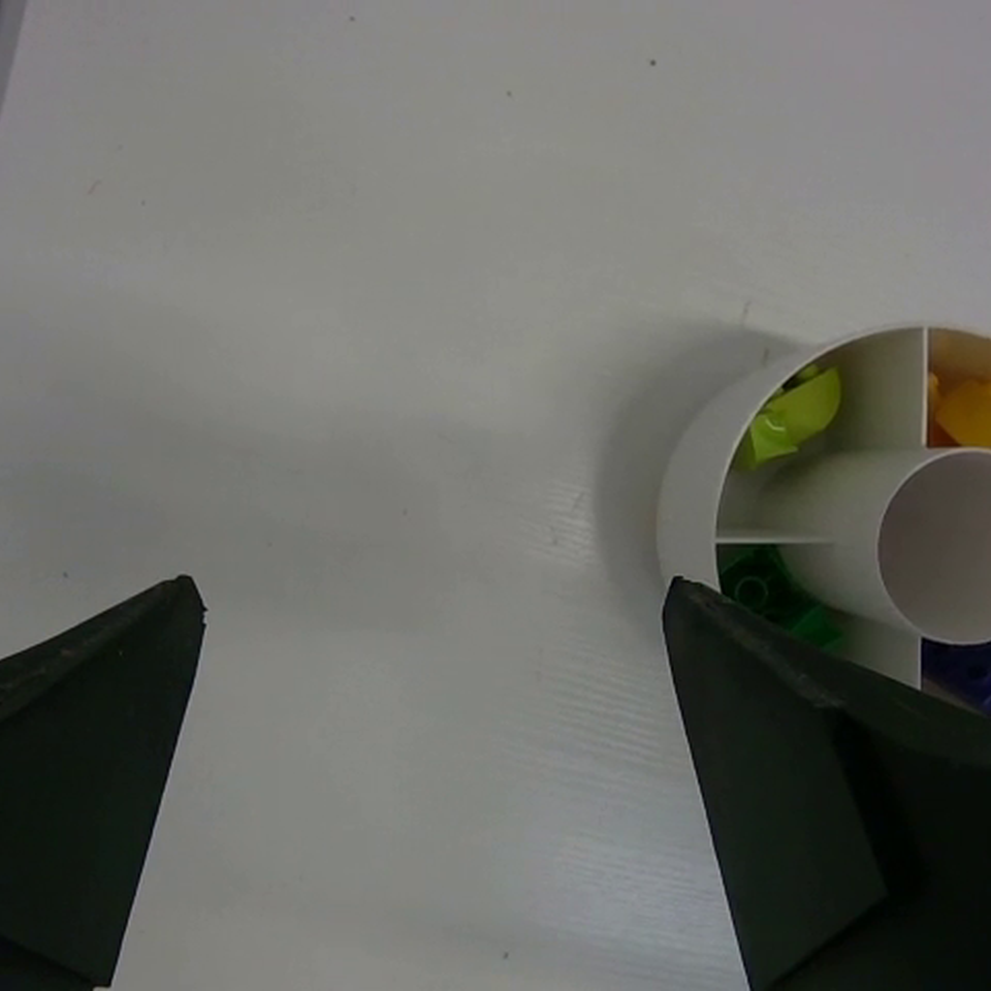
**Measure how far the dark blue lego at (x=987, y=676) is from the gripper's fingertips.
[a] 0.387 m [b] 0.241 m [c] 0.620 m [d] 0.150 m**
b

